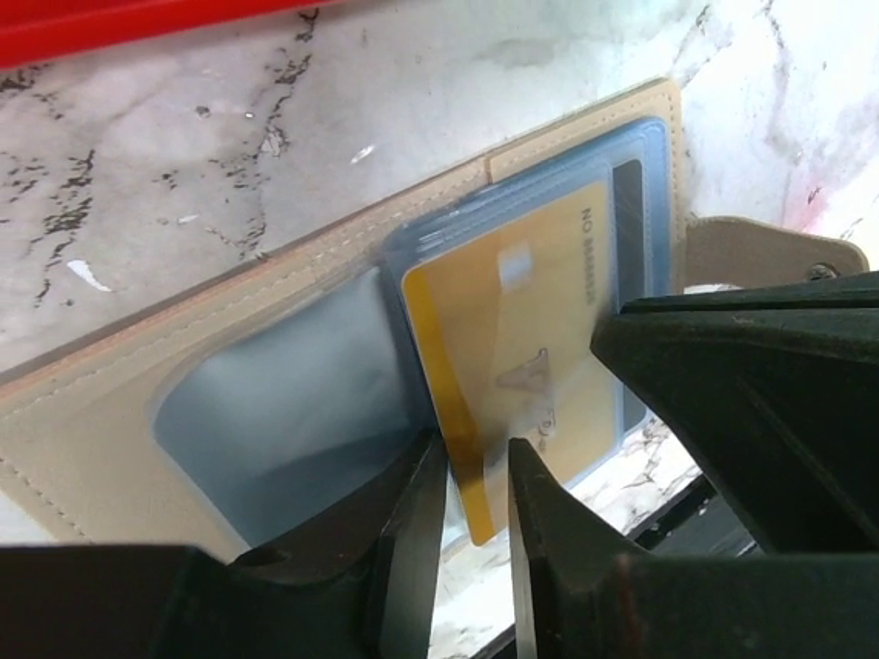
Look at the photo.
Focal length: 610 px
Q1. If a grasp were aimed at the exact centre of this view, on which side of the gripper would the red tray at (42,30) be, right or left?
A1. left

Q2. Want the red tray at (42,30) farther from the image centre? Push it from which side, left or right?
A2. right

